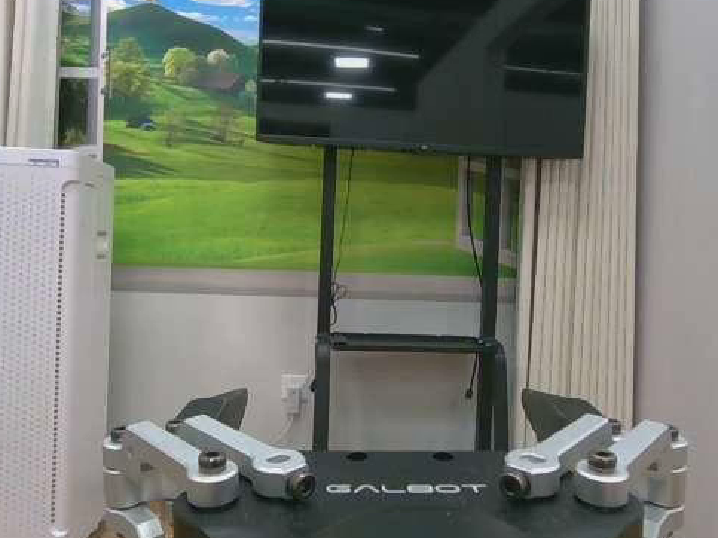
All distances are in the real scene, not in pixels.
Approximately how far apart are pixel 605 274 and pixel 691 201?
32.8cm

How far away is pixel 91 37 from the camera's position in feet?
6.078

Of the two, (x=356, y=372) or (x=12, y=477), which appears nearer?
(x=12, y=477)

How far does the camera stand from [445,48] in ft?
5.438

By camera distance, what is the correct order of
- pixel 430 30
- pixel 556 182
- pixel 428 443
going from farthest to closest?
pixel 428 443 → pixel 556 182 → pixel 430 30

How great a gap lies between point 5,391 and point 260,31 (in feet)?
3.703

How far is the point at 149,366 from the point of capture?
1.892 metres

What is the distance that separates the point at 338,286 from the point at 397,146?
51.4 centimetres

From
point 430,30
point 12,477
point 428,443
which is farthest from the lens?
point 428,443

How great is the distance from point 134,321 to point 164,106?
705 mm

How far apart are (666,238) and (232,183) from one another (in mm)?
1341

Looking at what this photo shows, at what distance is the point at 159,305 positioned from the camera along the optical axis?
6.194ft

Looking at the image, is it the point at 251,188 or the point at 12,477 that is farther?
the point at 251,188

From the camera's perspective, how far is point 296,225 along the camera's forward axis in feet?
6.241

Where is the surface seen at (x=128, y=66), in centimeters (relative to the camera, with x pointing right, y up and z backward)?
(-74.3, 65.4, -186.1)

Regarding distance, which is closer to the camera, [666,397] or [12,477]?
[12,477]

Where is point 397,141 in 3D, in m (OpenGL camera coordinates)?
(0.108, 0.361, -1.652)

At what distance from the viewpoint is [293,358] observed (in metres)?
1.916

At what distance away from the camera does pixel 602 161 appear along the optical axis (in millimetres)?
1802

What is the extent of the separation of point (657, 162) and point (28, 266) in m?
1.755

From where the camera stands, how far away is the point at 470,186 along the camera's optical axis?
192.8 cm

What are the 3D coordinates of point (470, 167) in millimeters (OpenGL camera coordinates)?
(362, 332, -1898)

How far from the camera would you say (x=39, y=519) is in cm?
137.4
